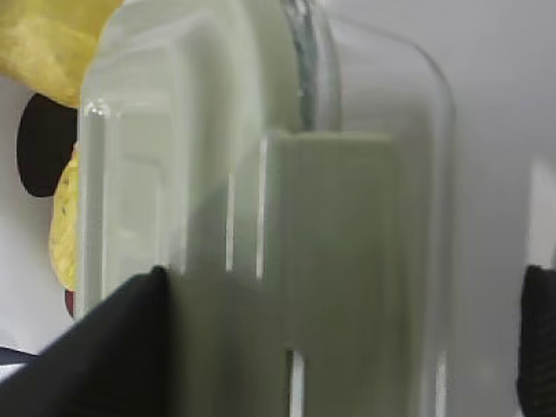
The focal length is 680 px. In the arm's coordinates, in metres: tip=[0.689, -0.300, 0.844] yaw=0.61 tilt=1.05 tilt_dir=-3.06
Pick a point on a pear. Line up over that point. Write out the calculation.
Pear: at (32, 24)
Going straight down, the gripper lands at: (343, 313)
Offset right in the image ≈ -0.197 m
Offset up in the image ≈ 0.089 m
Image right, in the arm's axes = (cos(yaw), sin(yaw)) = (cos(0.61), sin(0.61)) = (0.820, 0.573)
Image up, in the arm's axes = (-sin(yaw), cos(yaw)) = (-0.573, 0.820)
Move = offset right × image right + offset up × image up = -0.197 × (0.820, 0.573) + 0.089 × (-0.573, 0.820) = (-0.213, -0.040) m
Goal = tip + move = (0.689, -0.300) + (-0.213, -0.040) = (0.476, -0.340) m
Length of the move = √((-0.213)² + (-0.040)²) = 0.217 m
Lined up before moving (within 0.02 m)? 0.217 ≥ 0.02, so no
